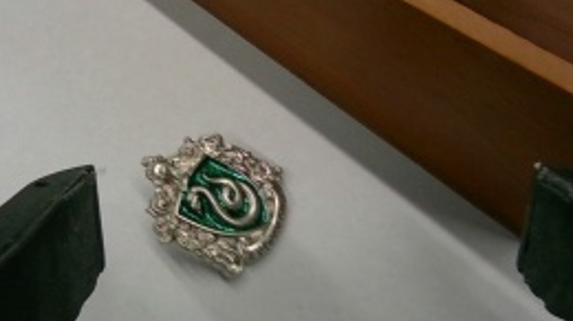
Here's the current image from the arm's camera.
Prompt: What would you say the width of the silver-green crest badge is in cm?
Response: 3.8 cm

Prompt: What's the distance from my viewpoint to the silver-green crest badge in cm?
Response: 12.1 cm

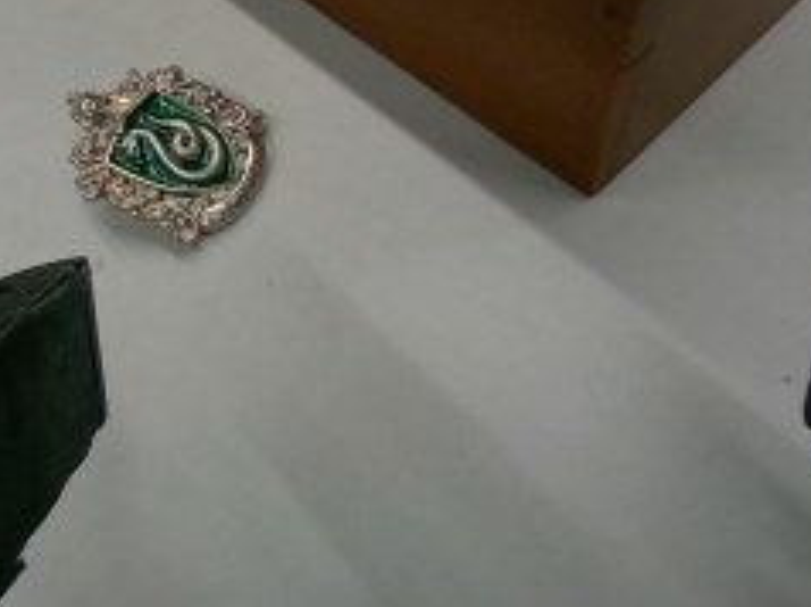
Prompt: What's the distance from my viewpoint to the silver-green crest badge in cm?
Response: 14.0 cm

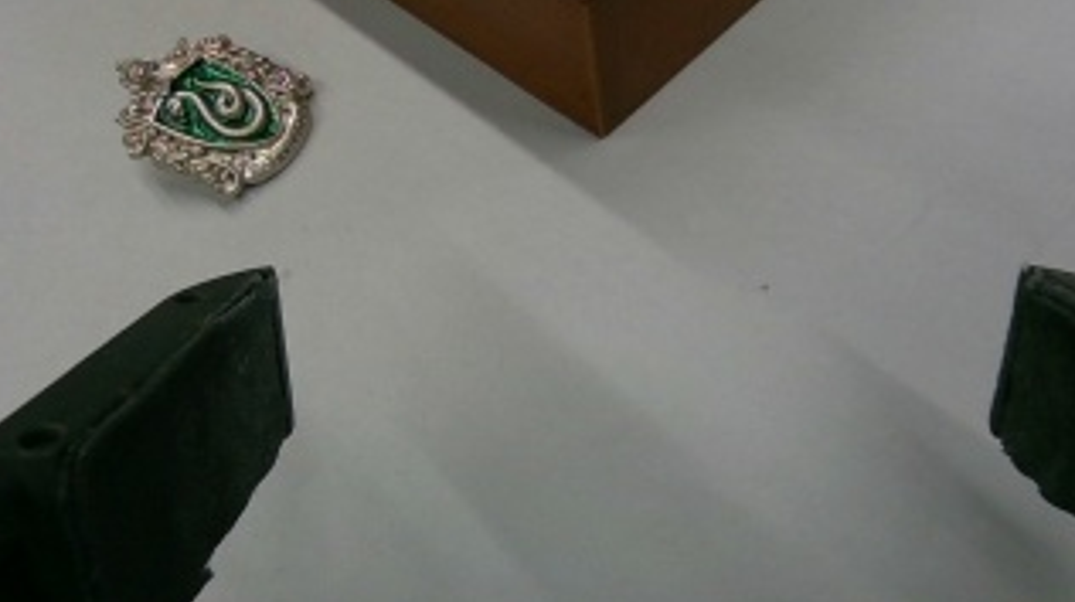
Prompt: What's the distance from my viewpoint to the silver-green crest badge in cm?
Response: 14.9 cm

